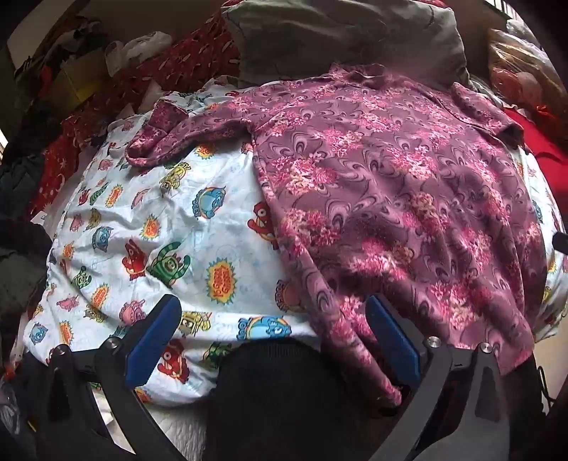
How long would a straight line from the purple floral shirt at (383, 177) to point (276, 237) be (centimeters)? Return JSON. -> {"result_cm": 13.4}
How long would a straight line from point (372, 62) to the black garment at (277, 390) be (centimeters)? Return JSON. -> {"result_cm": 56.6}
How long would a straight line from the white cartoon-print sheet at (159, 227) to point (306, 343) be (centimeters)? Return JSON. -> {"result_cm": 20.0}
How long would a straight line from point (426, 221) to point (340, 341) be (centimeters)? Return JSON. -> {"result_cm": 14.6}
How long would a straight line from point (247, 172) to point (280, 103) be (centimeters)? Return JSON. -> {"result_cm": 17.9}
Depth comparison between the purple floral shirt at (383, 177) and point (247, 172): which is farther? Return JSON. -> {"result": "point (247, 172)"}
